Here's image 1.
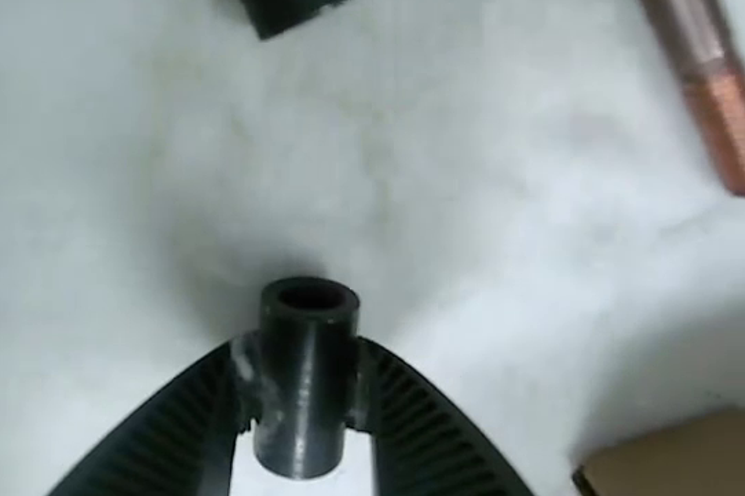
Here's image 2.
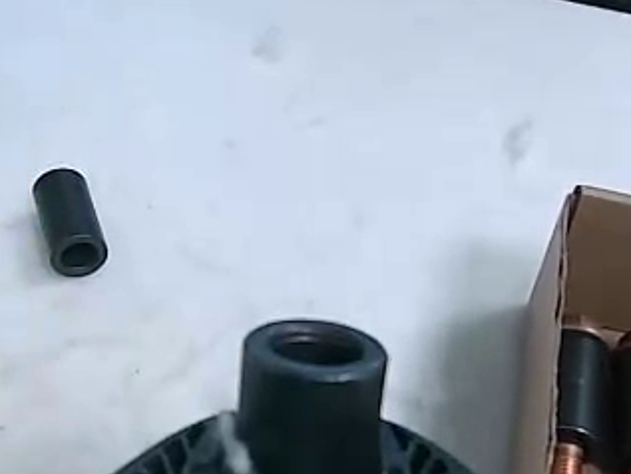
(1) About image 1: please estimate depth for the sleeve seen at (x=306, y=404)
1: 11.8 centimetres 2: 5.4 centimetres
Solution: 1
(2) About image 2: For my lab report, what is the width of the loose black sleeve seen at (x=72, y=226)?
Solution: 1.8 centimetres
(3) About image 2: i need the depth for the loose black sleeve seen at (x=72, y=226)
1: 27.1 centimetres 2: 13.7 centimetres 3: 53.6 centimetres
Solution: 1
